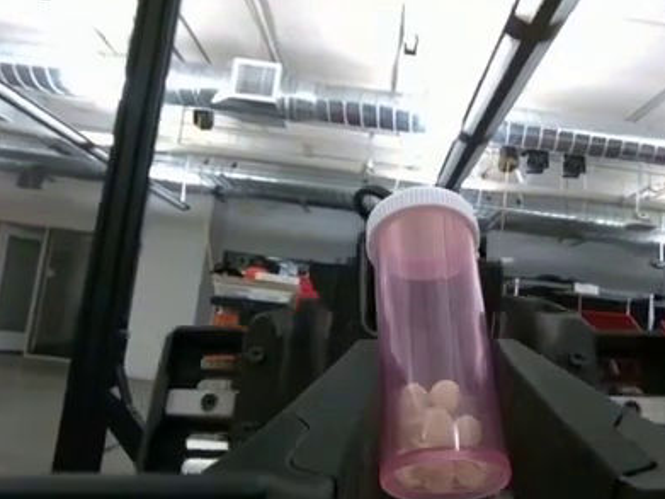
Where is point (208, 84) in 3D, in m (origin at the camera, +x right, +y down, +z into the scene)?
(-0.771, -1.037, 3.578)

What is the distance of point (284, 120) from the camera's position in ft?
12.422

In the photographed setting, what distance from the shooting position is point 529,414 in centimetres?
7.9

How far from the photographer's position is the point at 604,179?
4.424m

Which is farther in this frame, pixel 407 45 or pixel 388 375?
pixel 407 45

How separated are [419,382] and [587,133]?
3.850 m

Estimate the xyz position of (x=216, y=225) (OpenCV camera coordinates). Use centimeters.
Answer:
(-103.0, -21.1, 510.2)

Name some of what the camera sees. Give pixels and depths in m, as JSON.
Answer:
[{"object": "slim pink bottle", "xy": [432, 363], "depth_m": 0.096}]

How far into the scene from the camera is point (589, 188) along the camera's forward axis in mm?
4483

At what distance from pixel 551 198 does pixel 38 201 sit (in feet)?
15.376

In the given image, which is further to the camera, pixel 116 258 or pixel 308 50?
pixel 308 50

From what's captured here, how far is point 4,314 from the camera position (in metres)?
5.225

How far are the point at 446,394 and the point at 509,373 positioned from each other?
0.011 m

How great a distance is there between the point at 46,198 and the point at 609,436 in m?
5.993

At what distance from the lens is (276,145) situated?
15.535 ft

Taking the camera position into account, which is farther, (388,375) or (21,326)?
(21,326)

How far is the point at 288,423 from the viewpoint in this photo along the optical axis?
7.1cm

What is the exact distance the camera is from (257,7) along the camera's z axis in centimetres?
326.6
